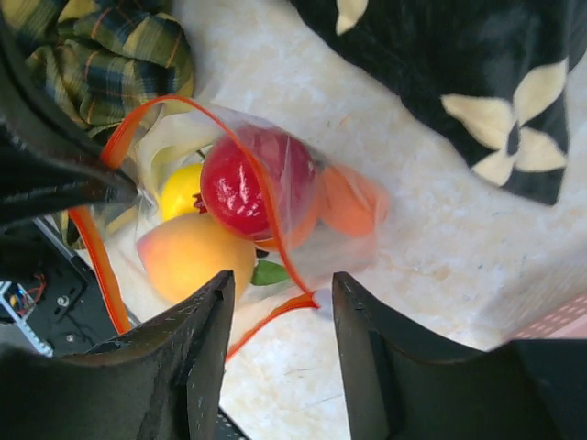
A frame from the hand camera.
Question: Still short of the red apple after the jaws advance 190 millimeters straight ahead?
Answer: no

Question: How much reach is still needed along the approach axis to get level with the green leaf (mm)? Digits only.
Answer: 67

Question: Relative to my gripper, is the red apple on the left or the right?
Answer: left

